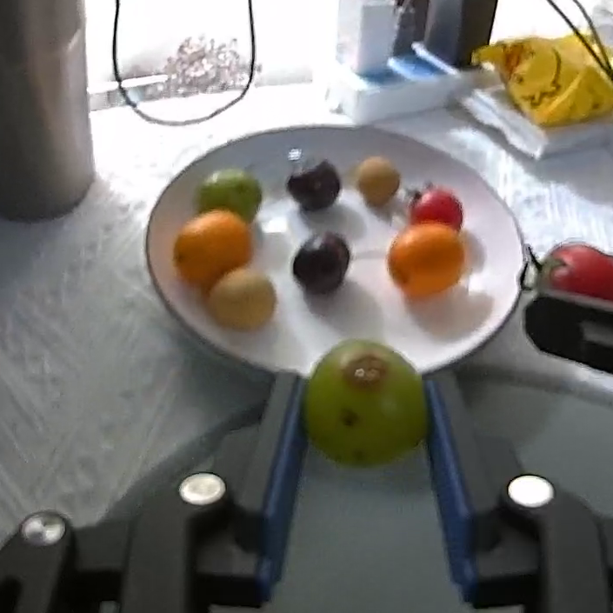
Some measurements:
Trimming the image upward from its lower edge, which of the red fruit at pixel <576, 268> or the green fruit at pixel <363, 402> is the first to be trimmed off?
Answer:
the green fruit
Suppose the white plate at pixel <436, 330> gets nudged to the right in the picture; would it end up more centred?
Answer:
no
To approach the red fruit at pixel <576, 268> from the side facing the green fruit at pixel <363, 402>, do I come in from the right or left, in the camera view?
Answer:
left
